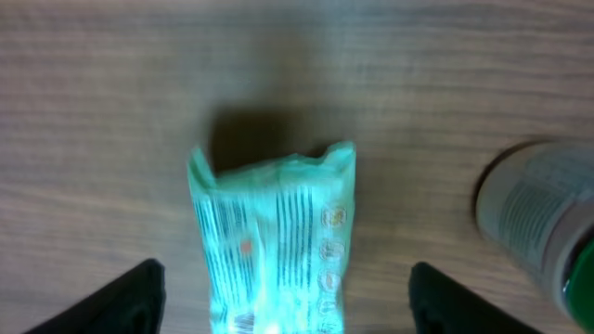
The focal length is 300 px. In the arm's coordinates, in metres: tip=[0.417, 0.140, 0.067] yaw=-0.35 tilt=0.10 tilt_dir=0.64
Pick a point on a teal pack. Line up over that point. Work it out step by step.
Teal pack: at (275, 208)
Going straight down, the gripper lands at: (290, 233)
Gap right in the picture ≈ -0.006 m
Gap up in the picture ≈ 0.011 m
Picture right, in the arm's axes = (cos(yaw), sin(yaw)) = (cos(-0.35), sin(-0.35)) = (0.939, -0.343)
Picture up, in the arm's axes = (-sin(yaw), cos(yaw)) = (0.343, 0.939)
Move = gap right × picture right + gap up × picture up = -0.006 × (0.939, -0.343) + 0.011 × (0.343, 0.939) = (-0.002, 0.012) m
Goal = tip + move = (0.417, 0.140) + (-0.002, 0.012) = (0.415, 0.152) m
Length of the move = √((-0.002)² + 0.012²) = 0.012 m
Lined up before the move (within 0.02 m)? 0.012 < 0.02, so yes
